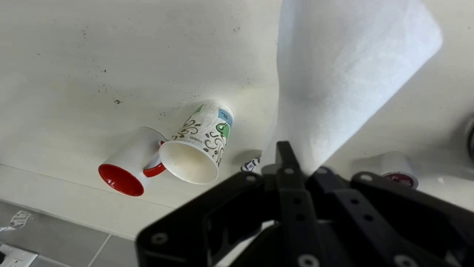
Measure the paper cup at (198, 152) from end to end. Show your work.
True size: about 12.4 cm
Opposite edges: (176, 176), (232, 117)
Size in the image = sqrt((232 - 176)^2 + (176 - 117)^2) = 81 px
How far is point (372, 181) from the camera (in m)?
0.12
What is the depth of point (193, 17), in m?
0.35
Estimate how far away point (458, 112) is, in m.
0.33
